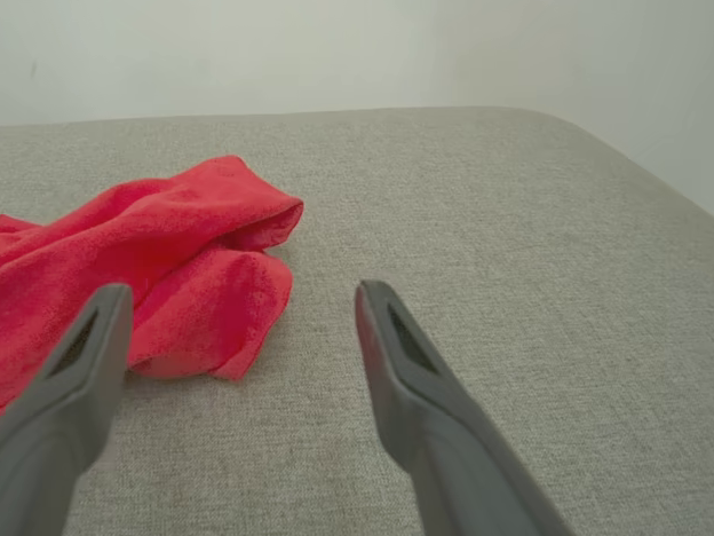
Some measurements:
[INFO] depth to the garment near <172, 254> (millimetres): 198
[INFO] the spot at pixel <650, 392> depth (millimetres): 240
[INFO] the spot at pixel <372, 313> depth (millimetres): 102
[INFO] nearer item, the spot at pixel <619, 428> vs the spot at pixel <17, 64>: spot at pixel <619, 428>
